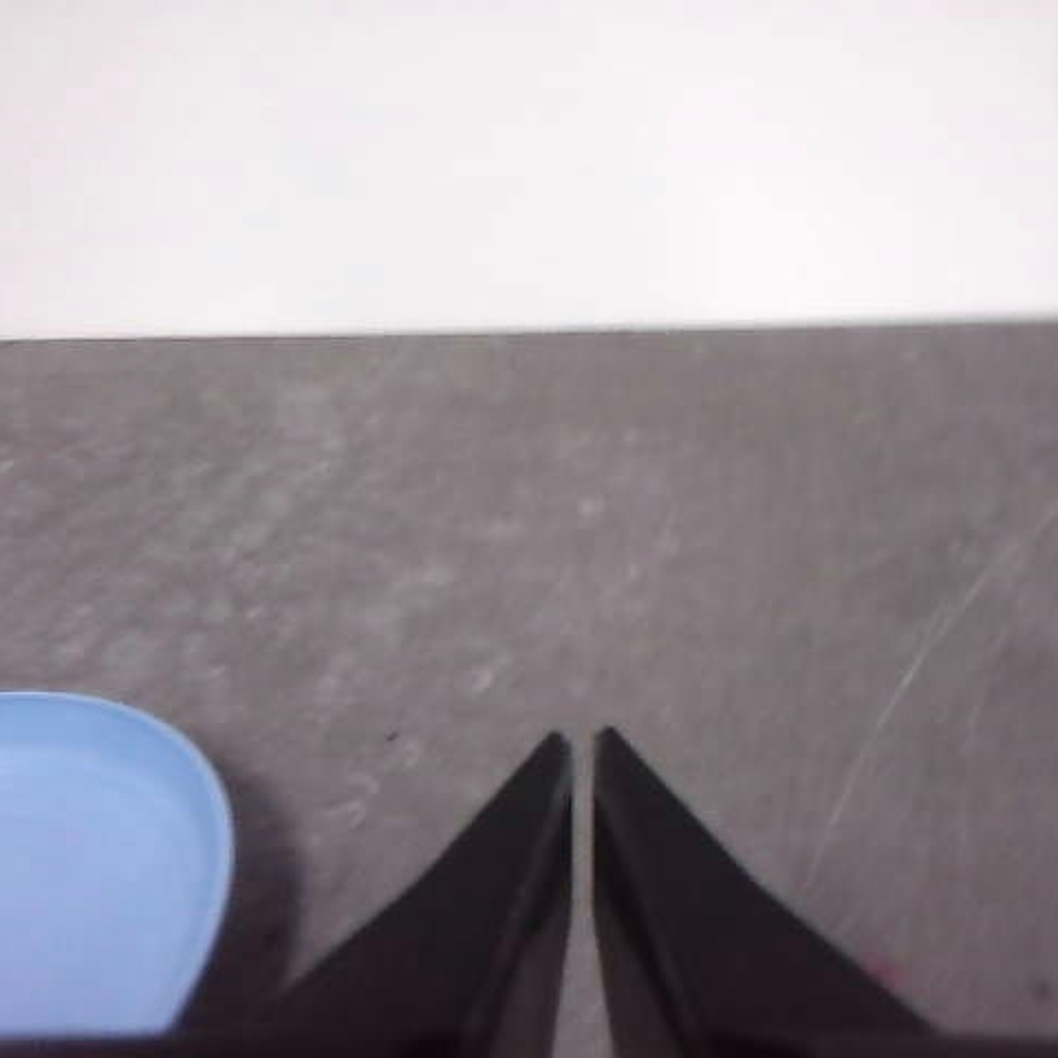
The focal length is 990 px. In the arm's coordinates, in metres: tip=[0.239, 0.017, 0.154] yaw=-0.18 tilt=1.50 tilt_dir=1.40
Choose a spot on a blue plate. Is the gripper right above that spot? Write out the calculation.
Blue plate: at (42, 847)
Where the gripper would land: below the picture
Offset right in the picture ≈ -0.174 m
Offset up in the picture ≈ 0.130 m
Picture right, in the arm's axes = (cos(yaw), sin(yaw)) = (cos(-0.18), sin(-0.18)) = (0.984, -0.179)
Picture up, in the arm's axes = (-sin(yaw), cos(yaw)) = (0.179, 0.984)
Move = offset right × picture right + offset up × picture up = -0.174 × (0.984, -0.179) + 0.130 × (0.179, 0.984) = (-0.148, 0.159) m
Goal = tip + move = (0.239, 0.017) + (-0.148, 0.159) = (0.091, 0.176) m
Length of the move = √((-0.148)² + 0.159²) = 0.217 m
Lined up (within 0.02 m)? 0.217 ≥ 0.02, so no
